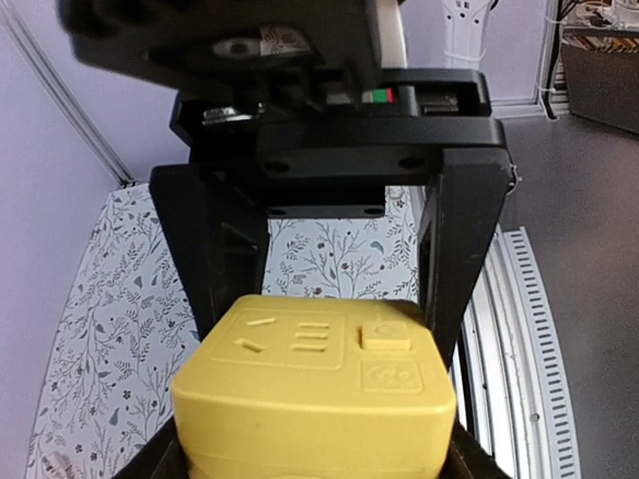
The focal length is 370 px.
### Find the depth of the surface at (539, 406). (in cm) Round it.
38

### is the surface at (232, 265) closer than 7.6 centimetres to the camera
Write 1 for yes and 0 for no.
0

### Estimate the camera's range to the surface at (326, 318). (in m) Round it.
0.10

